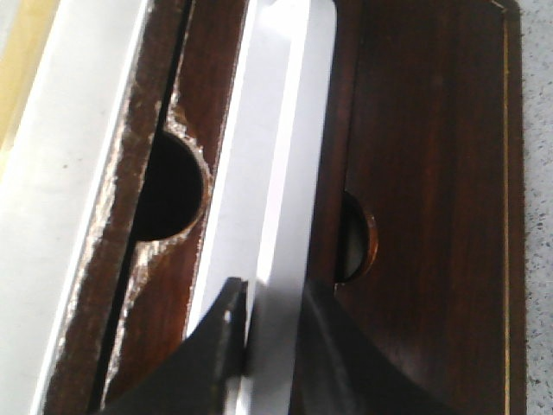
Operator: What's the range from the camera to the surface at (x=300, y=24)? Report lengths in millimetres.
Robot: 120
Operator: What's the range from the camera to the surface at (x=121, y=40)? Report lengths in millimetres.
Robot: 160
Operator: What's the range from the camera to the surface at (x=340, y=377)? Report lengths in millimetres.
Robot: 71
Operator: What's the range from the camera to the surface at (x=514, y=115)? Report lengths in millimetres.
Robot: 240
Operator: What's the range from the camera to the surface at (x=179, y=34)? Report lengths in millimetres.
Robot: 164
Operator: What's the range from the camera to the surface at (x=223, y=223)? Report lengths in millimetres.
Robot: 146
Operator: What's the straight distance from the surface at (x=179, y=34) over to the surface at (x=300, y=24)? Report lengths in millimetres.
Robot: 64
Operator: Give me the depth of the surface at (x=279, y=136). Report lengths in millimetres.
Robot: 113
